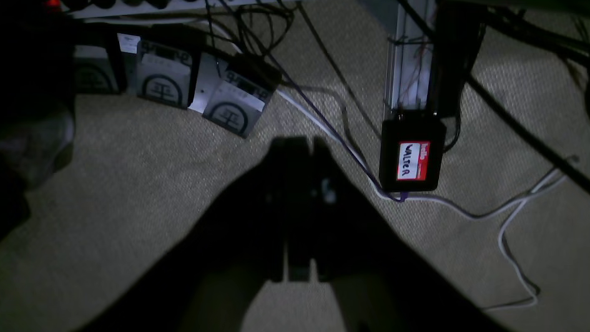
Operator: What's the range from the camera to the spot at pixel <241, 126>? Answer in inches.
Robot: around 24 in
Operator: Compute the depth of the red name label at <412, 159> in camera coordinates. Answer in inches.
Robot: around 22 in
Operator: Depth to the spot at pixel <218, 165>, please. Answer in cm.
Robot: around 66 cm
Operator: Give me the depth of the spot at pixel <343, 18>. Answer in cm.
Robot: around 56 cm
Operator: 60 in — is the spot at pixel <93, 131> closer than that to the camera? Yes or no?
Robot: yes
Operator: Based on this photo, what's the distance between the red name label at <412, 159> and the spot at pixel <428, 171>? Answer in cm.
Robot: around 4 cm
